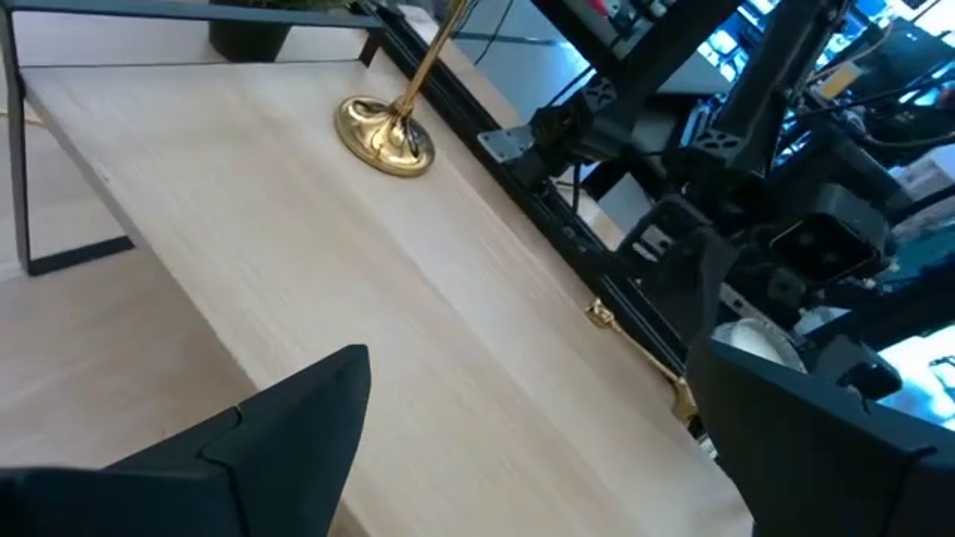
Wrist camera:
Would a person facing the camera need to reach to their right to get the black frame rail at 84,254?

yes

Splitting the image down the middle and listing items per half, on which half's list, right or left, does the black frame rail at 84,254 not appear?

right

